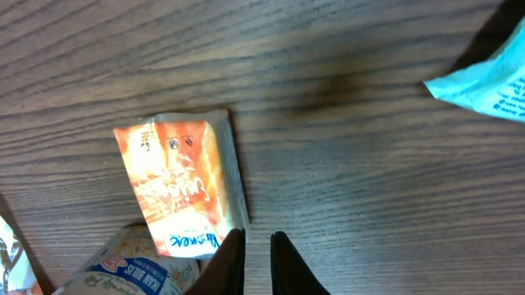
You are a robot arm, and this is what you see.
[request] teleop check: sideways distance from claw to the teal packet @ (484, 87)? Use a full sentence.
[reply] The left-right offset of the teal packet @ (484, 87) with respect to the end effector is 7.8 cm right.
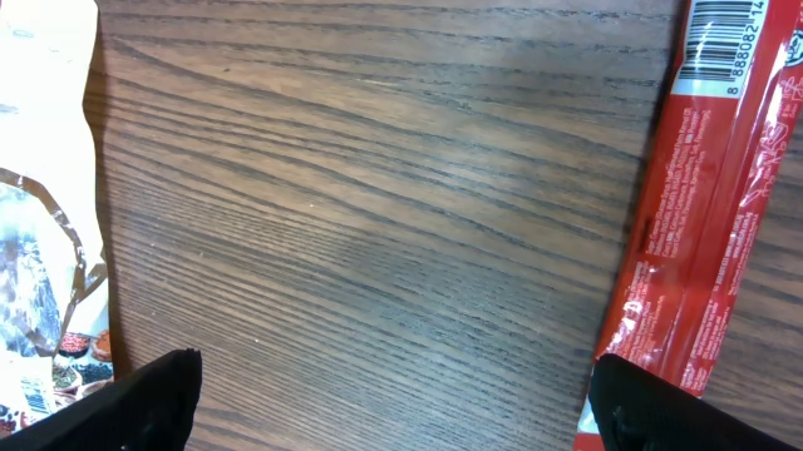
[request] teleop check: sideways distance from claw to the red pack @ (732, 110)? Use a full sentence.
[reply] The left-right offset of the red pack @ (732, 110) with respect to the end effector is 8.4 cm right.
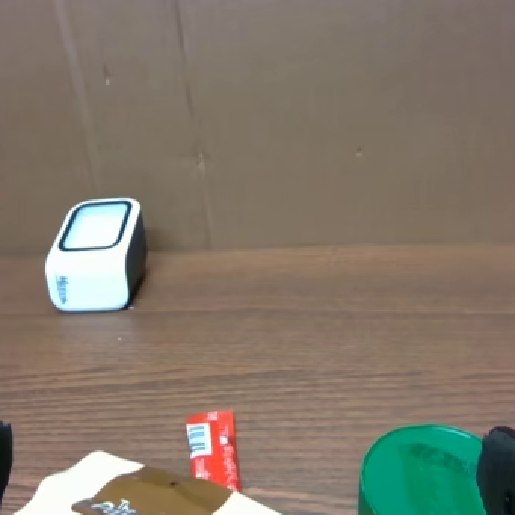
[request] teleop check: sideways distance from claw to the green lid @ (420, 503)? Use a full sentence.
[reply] The left-right offset of the green lid @ (420, 503) with respect to the end effector is 6.7 cm right.
